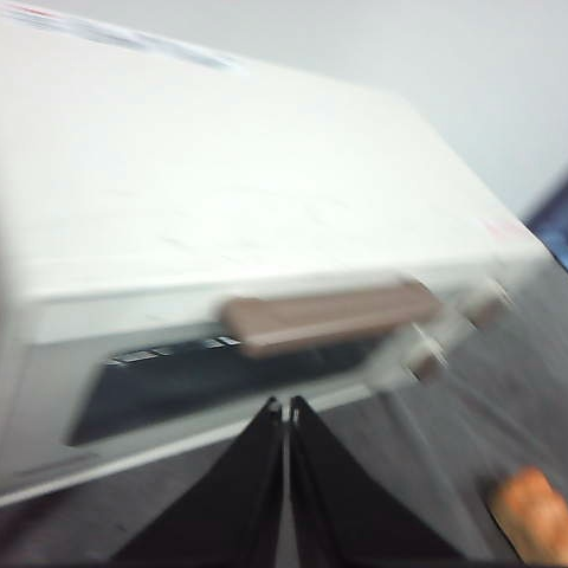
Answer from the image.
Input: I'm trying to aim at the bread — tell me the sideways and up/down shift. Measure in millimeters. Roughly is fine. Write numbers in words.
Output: right by two hundred ten millimetres, down by two hundred sixty-seven millimetres
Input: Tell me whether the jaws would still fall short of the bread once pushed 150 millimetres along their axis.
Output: yes
